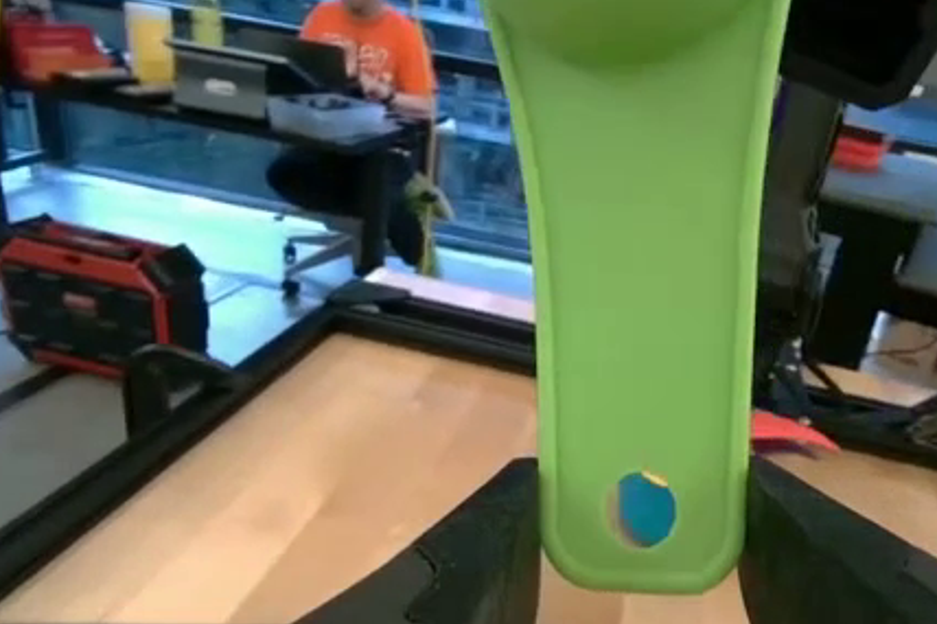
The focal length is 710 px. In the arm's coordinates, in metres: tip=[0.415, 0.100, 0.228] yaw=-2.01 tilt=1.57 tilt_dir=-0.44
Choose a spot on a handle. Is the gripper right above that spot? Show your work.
Handle: at (642, 266)
Going straight down, the gripper lands at: (634, 482)
Offset right in the image ≈ -0.006 m
Offset up in the image ≈ -0.003 m
Image right, in the arm's axes = (cos(yaw), sin(yaw)) = (cos(-2.01), sin(-2.01)) = (-0.425, -0.905)
Image up, in the arm's axes = (-sin(yaw), cos(yaw)) = (0.905, -0.425)
Move = offset right * image right + offset up * image up = -0.006 * (-0.425, -0.905) + (-0.003) * (0.905, -0.425) = (0.000, 0.007) m
Target = tip + move = (0.415, 0.100) + (0.000, 0.007) = (0.415, 0.107) m
Length of the move = sqrt(0.000^2 + 0.007^2) = 0.007 m
Lined up (within 0.02 m)? 0.007 < 0.02, so yes
